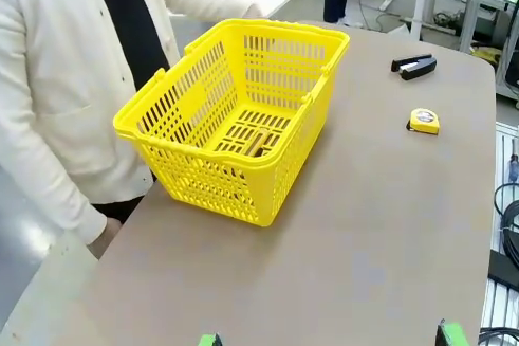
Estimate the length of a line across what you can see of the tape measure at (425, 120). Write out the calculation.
Physical span ≈ 5.9 cm
Opposite edges: (410, 118), (439, 122)
Span in pixels = √((439 - 410)² + (122 - 118)²) = 29 px
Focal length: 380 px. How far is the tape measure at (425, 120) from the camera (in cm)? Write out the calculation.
Depth = focal length · physical span / span in pixels = 380 · 5.9 / 29 = 77.3 cm
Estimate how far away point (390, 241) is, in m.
0.595
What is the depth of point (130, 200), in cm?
74.4
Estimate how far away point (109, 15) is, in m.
0.493
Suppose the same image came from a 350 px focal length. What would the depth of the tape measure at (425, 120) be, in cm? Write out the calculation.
Depth = focal length · physical span / span in pixels = 350 · 5.9 / 29 = 71.2 cm
